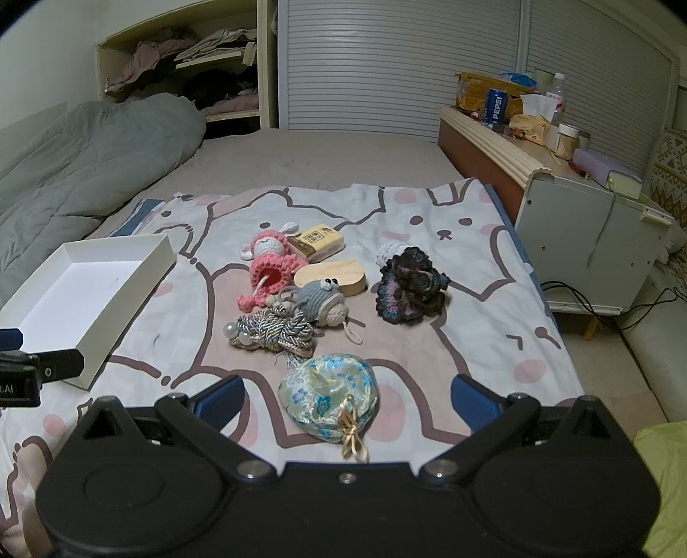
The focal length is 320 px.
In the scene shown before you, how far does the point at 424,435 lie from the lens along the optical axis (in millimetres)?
255

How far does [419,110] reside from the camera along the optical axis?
39.64 inches

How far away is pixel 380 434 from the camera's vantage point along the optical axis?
25.7 centimetres

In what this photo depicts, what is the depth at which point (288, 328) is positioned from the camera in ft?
1.034

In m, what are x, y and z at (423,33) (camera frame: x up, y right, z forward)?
(0.925, 0.245, 0.813)

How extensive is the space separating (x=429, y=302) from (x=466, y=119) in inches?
25.77

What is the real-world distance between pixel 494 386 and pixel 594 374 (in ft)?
1.589

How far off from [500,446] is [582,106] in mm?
1429

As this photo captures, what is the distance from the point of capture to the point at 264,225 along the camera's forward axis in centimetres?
52.4

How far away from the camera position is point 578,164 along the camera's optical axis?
47.3 centimetres

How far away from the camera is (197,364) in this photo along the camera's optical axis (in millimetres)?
312

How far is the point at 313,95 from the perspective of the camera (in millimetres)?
1000

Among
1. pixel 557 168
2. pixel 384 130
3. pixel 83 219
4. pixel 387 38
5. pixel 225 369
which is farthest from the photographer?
pixel 384 130

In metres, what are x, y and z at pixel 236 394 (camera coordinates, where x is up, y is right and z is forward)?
(-0.038, -0.046, 0.117)

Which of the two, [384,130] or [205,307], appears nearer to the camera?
[205,307]

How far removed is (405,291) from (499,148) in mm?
379

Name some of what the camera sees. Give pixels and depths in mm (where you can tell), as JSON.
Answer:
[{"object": "gold tassel cord", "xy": [353, 433]}, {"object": "wooden block", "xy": [337, 277]}, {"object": "small yellow box", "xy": [317, 242], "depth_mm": 448}, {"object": "pink crochet doll", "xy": [270, 262], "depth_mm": 379}, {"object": "grey crochet whale", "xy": [322, 302], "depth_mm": 339}, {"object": "brocade pouch", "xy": [328, 397], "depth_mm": 255}]

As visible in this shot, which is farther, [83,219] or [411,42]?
[411,42]
